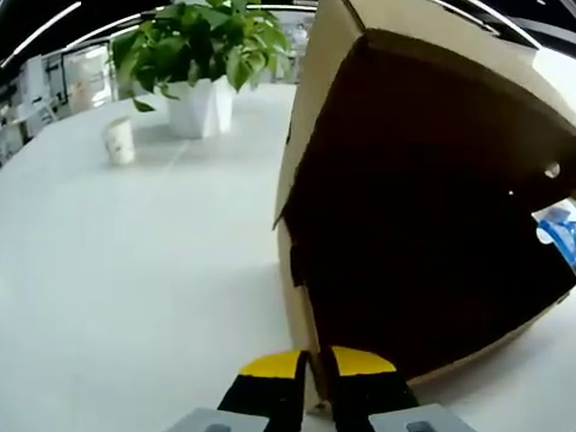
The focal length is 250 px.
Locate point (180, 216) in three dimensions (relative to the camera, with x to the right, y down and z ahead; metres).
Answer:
(-0.138, -0.001, 0.303)

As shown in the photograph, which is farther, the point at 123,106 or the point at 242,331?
the point at 123,106

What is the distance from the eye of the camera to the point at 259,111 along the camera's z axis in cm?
62.8

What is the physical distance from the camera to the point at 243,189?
1.147 feet

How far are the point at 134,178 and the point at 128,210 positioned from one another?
0.093 metres

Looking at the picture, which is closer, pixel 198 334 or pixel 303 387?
pixel 303 387

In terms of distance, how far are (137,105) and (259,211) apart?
0.424 m

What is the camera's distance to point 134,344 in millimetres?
174

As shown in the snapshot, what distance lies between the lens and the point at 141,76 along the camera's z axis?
36.3 centimetres

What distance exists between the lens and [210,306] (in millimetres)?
211

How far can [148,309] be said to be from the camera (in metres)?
0.202

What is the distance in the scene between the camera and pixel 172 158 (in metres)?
0.426

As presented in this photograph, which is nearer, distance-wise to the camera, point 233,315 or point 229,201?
point 233,315

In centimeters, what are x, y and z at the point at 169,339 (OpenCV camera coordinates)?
(-10.6, 10.3, 18.3)

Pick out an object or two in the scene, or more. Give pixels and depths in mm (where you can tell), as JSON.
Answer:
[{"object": "brown cardboard shoe box", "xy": [429, 179]}, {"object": "white worktop", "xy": [107, 298], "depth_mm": 205}]

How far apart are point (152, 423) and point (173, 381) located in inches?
1.73

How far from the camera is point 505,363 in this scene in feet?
0.488

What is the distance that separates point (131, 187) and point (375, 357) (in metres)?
0.410
